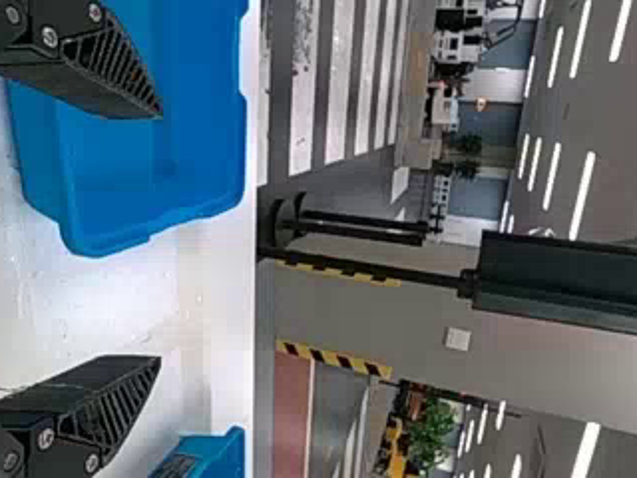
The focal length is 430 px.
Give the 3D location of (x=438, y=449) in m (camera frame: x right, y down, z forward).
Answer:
(2.901, 5.067, 10.354)

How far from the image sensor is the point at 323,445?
452.7 centimetres

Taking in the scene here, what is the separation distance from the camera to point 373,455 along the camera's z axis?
8453mm

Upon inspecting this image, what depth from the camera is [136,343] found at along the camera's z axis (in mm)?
465

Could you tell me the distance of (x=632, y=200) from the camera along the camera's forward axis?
4.232 metres

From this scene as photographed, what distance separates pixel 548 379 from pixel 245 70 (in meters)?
2.490

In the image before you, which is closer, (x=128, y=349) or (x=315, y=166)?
(x=128, y=349)

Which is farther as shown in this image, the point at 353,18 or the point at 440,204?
the point at 440,204

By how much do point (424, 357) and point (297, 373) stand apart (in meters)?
1.241

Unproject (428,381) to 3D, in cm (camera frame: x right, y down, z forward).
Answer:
(67.6, 87.2, 263.7)

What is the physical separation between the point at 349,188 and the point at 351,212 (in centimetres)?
30.5

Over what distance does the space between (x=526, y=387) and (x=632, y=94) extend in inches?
155.82

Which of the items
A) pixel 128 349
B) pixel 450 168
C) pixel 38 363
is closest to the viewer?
pixel 38 363

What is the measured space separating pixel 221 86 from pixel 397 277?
1.412 meters

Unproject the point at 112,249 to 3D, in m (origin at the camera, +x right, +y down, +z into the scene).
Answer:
(-0.148, 0.008, 0.307)

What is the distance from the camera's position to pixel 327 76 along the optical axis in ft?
10.507

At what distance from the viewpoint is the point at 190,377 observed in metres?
0.577

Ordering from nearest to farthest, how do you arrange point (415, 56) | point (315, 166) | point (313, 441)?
point (315, 166) → point (313, 441) → point (415, 56)

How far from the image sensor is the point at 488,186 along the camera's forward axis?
11.751 m

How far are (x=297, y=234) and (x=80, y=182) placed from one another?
269.0 cm

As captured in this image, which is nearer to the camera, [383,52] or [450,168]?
[383,52]

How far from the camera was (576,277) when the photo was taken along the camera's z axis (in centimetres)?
159.9

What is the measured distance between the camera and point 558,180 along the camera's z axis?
274.84 inches
